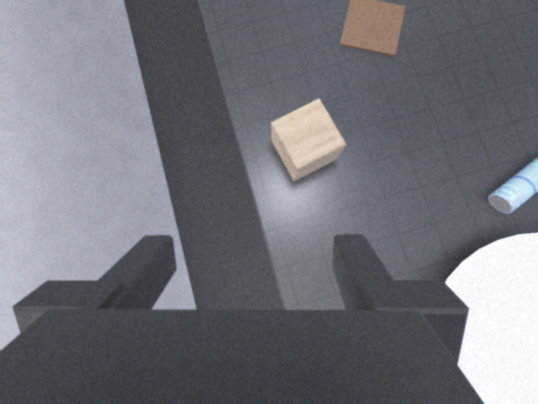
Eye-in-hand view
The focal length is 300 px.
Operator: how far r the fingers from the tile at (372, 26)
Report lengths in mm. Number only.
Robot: 279
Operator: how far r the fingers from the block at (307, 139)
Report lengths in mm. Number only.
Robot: 133
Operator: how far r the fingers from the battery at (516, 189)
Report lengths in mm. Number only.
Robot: 248
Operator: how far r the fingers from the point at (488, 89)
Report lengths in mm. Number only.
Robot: 297
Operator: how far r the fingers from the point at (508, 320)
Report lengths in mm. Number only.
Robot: 251
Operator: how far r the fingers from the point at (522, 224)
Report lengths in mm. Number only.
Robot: 269
